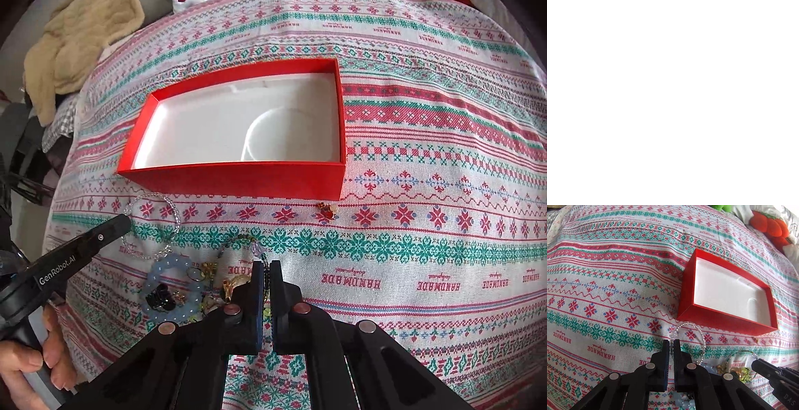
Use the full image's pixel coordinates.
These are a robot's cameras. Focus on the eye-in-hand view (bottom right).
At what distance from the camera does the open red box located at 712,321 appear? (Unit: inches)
about 5.9 inches
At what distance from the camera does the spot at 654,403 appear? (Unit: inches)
about 4.5 inches
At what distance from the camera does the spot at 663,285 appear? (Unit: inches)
about 6.8 inches
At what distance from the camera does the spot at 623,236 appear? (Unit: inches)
about 7.1 inches
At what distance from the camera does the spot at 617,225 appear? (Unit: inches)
about 7.0 inches
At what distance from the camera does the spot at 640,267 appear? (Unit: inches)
about 6.3 inches
